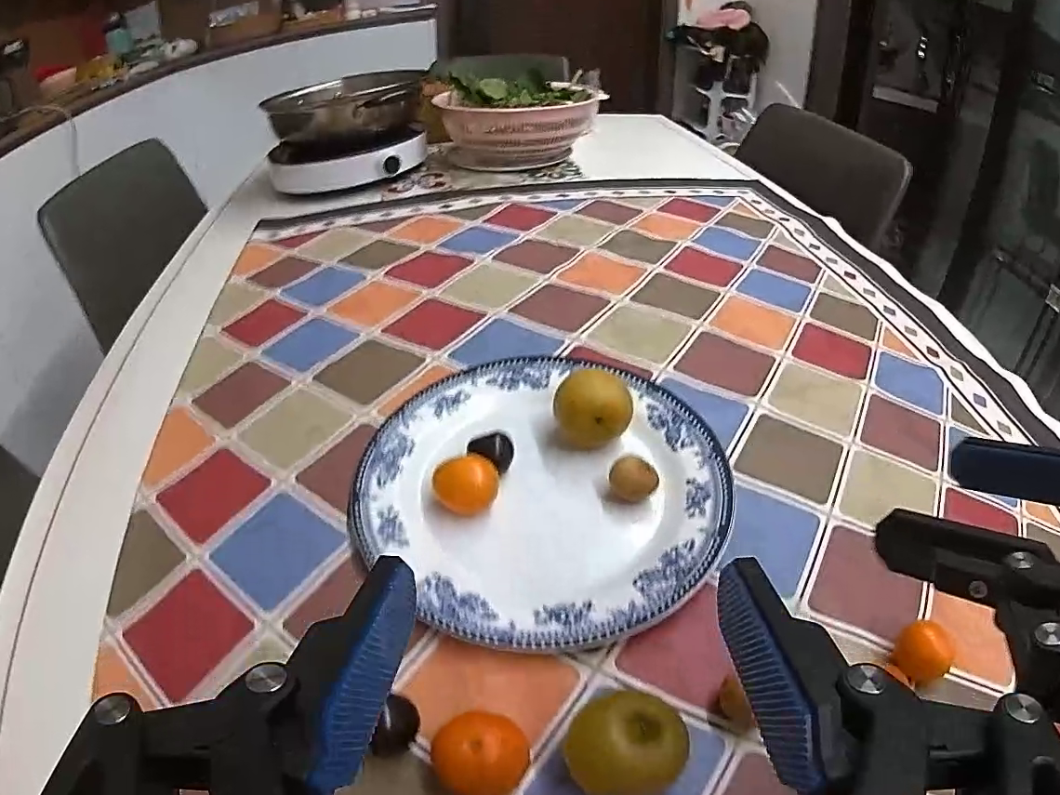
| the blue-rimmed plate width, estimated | 21.6 centimeters |
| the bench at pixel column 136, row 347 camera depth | 44.7 centimeters |
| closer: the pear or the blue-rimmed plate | the blue-rimmed plate |
